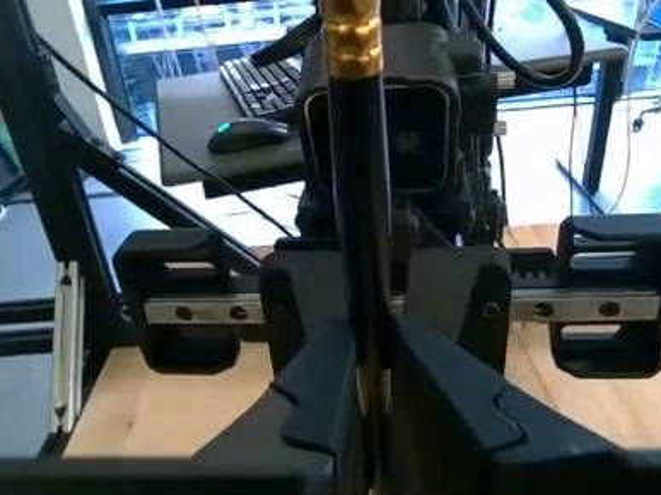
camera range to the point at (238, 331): 0.212 metres
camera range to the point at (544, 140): 3.094 metres
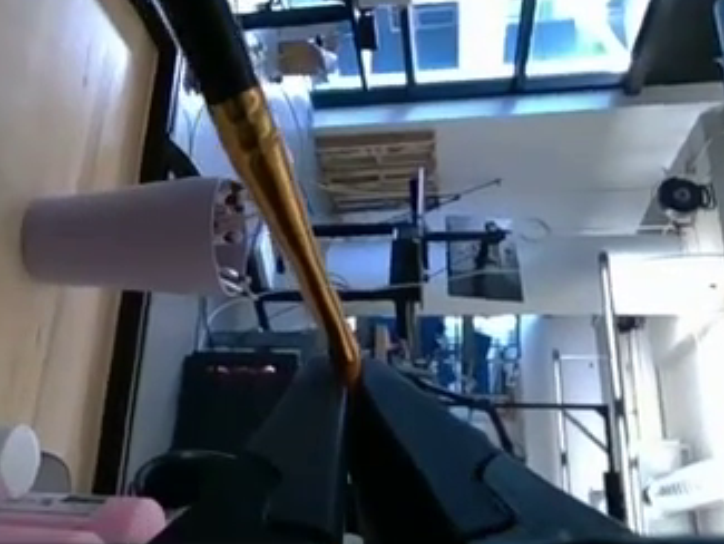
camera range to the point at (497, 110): 4.776 metres
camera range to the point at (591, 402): 4.916 metres
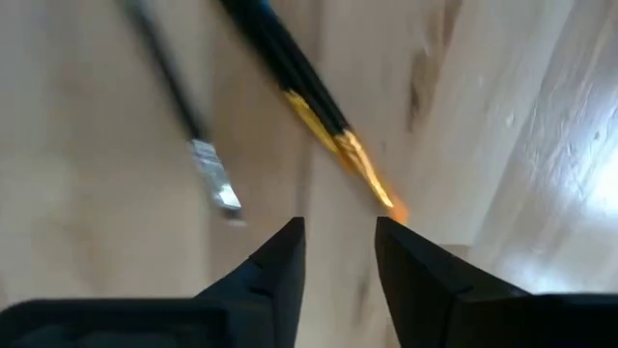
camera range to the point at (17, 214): 0.123 metres
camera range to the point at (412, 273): 0.073 metres
